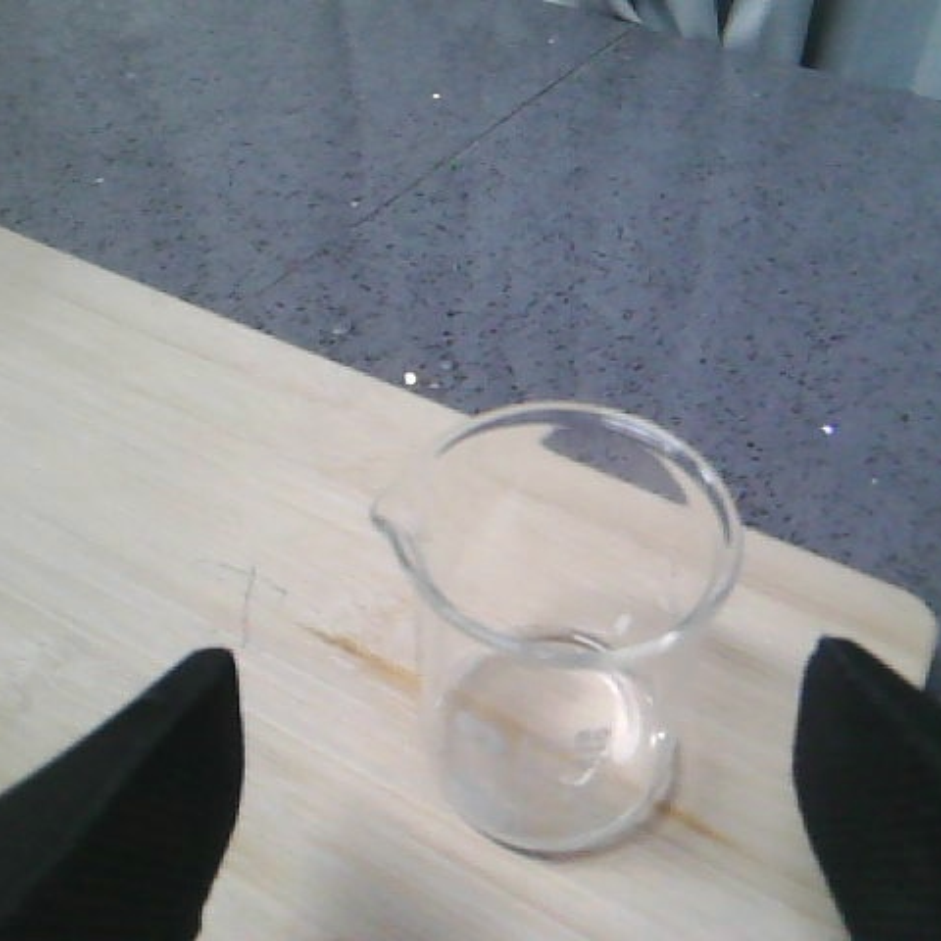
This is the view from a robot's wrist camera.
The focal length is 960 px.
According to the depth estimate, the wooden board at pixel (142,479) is twenty-two centimetres from the camera.
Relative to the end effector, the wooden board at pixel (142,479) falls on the left.
